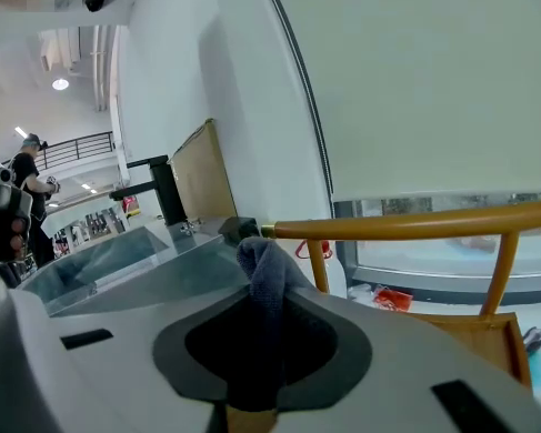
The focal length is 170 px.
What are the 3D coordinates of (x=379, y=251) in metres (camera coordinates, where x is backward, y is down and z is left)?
(-0.633, 0.153, -0.459)

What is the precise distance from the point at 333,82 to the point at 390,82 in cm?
12.9

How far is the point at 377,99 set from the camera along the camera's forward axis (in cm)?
27.1

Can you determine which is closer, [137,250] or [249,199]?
[249,199]

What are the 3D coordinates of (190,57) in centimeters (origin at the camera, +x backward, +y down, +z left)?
(-30.7, -42.0, 21.3)

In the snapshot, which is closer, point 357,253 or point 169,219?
point 169,219

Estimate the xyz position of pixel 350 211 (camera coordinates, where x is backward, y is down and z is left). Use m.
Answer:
(-0.536, -0.015, -0.271)

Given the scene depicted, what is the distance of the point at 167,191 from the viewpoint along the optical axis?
14.32 inches

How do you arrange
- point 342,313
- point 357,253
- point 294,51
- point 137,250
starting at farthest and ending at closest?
1. point 357,253
2. point 137,250
3. point 294,51
4. point 342,313

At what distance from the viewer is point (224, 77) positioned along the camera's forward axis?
0.245 m

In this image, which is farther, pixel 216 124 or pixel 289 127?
pixel 289 127

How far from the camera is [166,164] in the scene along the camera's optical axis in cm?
35.8

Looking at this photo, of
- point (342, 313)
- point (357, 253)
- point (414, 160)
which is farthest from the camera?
point (357, 253)

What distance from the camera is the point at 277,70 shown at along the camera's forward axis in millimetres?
311

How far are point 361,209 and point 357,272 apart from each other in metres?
0.262

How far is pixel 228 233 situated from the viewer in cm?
22.6

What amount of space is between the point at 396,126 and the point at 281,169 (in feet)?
0.853

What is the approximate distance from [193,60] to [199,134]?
21.6cm

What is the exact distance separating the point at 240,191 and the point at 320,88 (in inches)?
12.72

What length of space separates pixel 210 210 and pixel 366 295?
0.528 metres

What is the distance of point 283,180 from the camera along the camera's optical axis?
32.2cm

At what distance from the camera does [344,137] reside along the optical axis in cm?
35.1

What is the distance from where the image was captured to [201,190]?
408 millimetres
